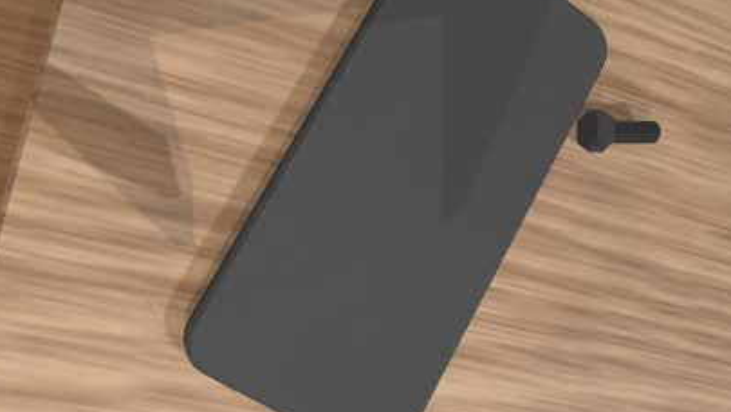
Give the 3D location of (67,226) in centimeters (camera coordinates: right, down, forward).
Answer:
(-8.3, 0.6, 18.2)

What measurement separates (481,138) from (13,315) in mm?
146

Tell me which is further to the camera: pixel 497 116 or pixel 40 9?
pixel 40 9

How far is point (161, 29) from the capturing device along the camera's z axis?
7.48 inches

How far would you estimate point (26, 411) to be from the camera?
17.8 cm

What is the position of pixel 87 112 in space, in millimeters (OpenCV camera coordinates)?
(-78, -26, 184)

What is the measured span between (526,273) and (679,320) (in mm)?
64

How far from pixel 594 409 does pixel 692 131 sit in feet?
0.344

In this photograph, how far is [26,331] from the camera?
178 millimetres

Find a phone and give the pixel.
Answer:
[399,194]

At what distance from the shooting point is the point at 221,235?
0.195 meters

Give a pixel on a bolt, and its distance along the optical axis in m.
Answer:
[607, 131], 0.223 m

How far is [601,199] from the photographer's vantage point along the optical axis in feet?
0.777

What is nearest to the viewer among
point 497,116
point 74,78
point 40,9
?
point 74,78

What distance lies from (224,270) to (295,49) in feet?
0.228

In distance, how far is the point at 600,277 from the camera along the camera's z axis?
0.237 metres

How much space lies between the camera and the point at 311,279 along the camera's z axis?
19.5cm

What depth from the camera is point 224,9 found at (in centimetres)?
19.6
